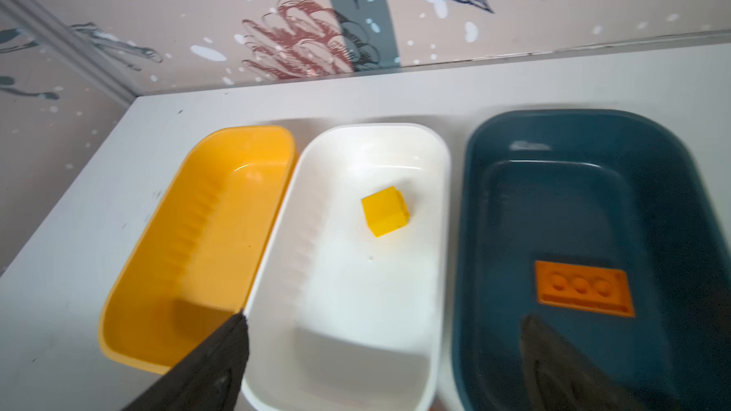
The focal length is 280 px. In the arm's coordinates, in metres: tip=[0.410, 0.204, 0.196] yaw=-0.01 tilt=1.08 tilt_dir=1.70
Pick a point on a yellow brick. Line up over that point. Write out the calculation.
Yellow brick: at (386, 213)
Going straight down, the gripper lands at: (428, 350)
Gap right in the image ≈ -0.036 m
Gap up in the image ≈ 0.114 m
Image right, in the arm's axes = (cos(yaw), sin(yaw)) = (cos(-0.01), sin(-0.01)) = (1.000, -0.010)
Image up, in the arm's axes = (-sin(yaw), cos(yaw)) = (0.010, 1.000)
Move = gap right × image right + gap up × image up = -0.036 × (1.000, -0.010) + 0.114 × (0.010, 1.000) = (-0.035, 0.114) m
Goal = tip + move = (0.410, 0.204) + (-0.035, 0.114) = (0.375, 0.318) m
Length of the move = √((-0.035)² + 0.114²) = 0.119 m
Lined up already (within 0.02 m)? 0.119 ≥ 0.02, so no
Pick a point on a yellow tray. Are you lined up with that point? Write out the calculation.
Yellow tray: at (185, 279)
Going straight down, the gripper lands at: (428, 350)
Gap right in the image ≈ -0.298 m
Gap up in the image ≈ 0.074 m
Image right, in the arm's axes = (cos(yaw), sin(yaw)) = (cos(-0.01), sin(-0.01)) = (1.000, -0.010)
Image up, in the arm's axes = (-sin(yaw), cos(yaw)) = (0.010, 1.000)
Move = gap right × image right + gap up × image up = -0.298 × (1.000, -0.010) + 0.074 × (0.010, 1.000) = (-0.297, 0.077) m
Goal = tip + move = (0.410, 0.204) + (-0.297, 0.077) = (0.113, 0.281) m
Length of the move = √((-0.297)² + 0.077²) = 0.307 m
Lined up (within 0.02 m)? 0.307 ≥ 0.02, so no
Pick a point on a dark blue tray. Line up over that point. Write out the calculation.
Dark blue tray: at (582, 186)
Going straight down, the gripper lands at: (428, 350)
Gap right in the image ≈ 0.158 m
Gap up in the image ≈ 0.133 m
Image right, in the arm's axes = (cos(yaw), sin(yaw)) = (cos(-0.01), sin(-0.01)) = (1.000, -0.010)
Image up, in the arm's axes = (-sin(yaw), cos(yaw)) = (0.010, 1.000)
Move = gap right × image right + gap up × image up = 0.158 × (1.000, -0.010) + 0.133 × (0.010, 1.000) = (0.159, 0.131) m
Goal = tip + move = (0.410, 0.204) + (0.159, 0.131) = (0.569, 0.335) m
Length of the move = √(0.159² + 0.131²) = 0.206 m
Lined up already (within 0.02 m)? 0.206 ≥ 0.02, so no
